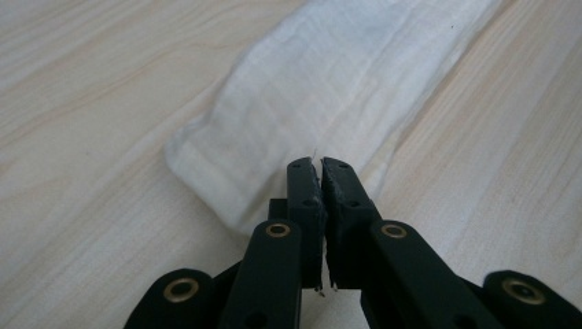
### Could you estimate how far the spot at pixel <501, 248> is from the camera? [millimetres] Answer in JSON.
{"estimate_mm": 120}

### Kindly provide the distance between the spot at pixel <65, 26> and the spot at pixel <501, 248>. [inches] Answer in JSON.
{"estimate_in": 8.8}

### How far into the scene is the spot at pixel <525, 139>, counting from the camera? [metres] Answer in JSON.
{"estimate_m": 0.140}

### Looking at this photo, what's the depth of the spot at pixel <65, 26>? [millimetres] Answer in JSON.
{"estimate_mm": 145}

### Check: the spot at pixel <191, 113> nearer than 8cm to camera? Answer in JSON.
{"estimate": false}

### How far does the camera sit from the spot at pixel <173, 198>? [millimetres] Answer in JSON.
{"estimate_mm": 119}

